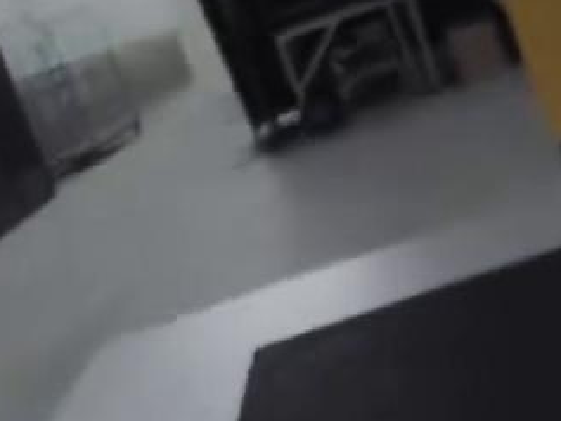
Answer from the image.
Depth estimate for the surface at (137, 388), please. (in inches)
37.2 in
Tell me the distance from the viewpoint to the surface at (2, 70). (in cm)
662.4 cm
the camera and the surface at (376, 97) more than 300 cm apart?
yep
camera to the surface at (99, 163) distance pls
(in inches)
307.9 in
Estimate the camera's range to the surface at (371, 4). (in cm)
652.8 cm
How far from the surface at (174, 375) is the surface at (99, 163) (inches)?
276.9 in
